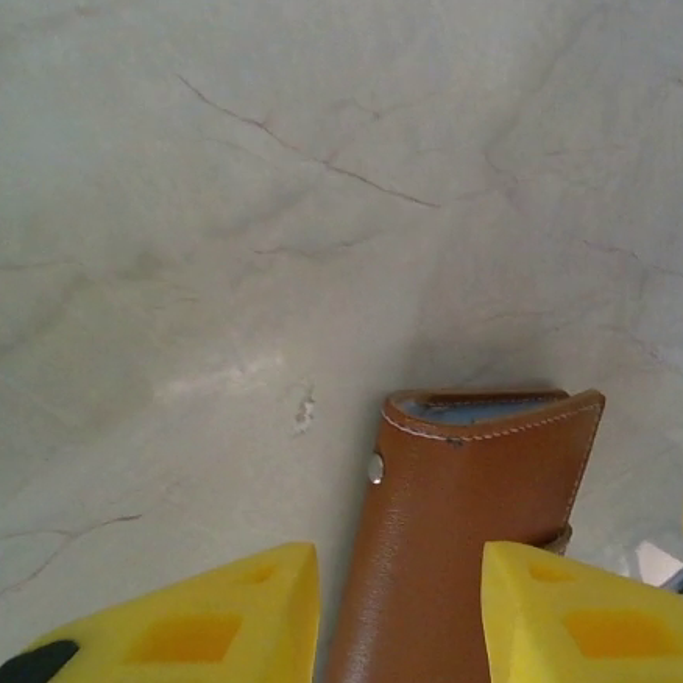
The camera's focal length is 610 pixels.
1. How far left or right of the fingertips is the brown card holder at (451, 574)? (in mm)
right 13 millimeters
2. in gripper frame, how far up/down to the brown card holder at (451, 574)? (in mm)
down 44 millimeters
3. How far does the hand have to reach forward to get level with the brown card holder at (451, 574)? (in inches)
approx. 1.6 inches
